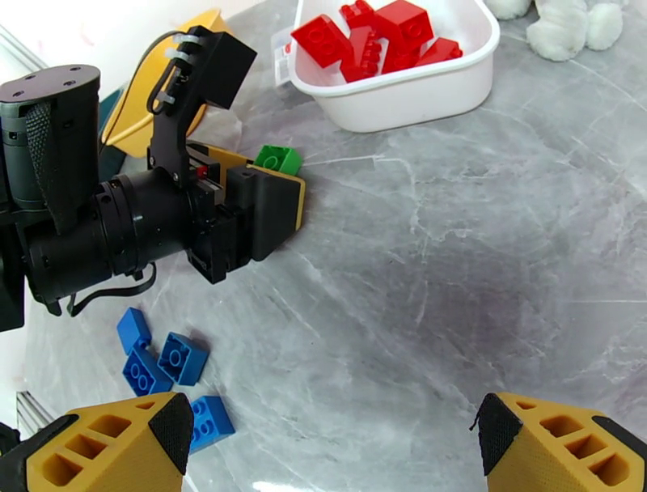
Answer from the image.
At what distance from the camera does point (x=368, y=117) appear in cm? That's 23.6 cm.
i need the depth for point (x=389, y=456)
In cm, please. 17.2 cm from the camera.
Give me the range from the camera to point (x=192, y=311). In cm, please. Roughly 27.0 cm.
